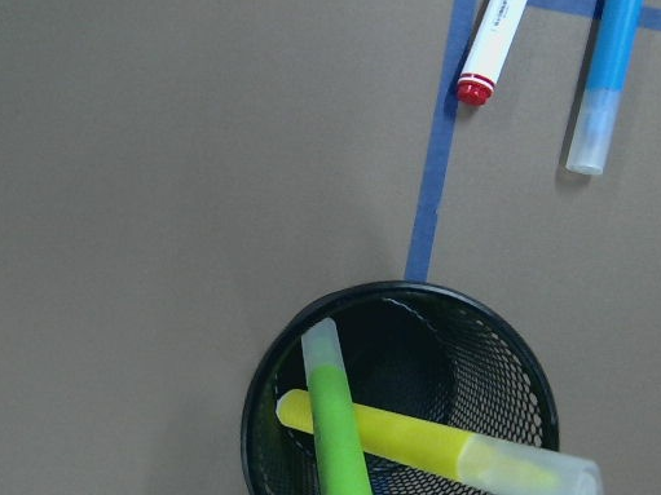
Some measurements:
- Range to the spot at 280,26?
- 0.270 m
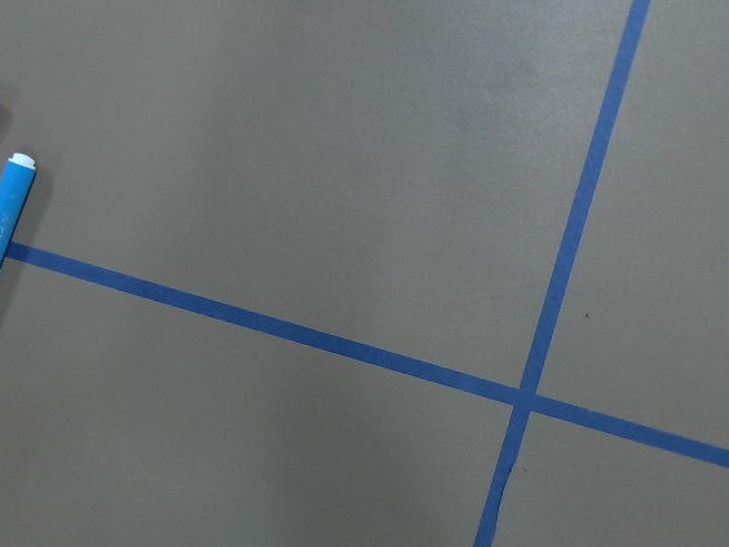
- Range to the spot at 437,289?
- 0.349 m
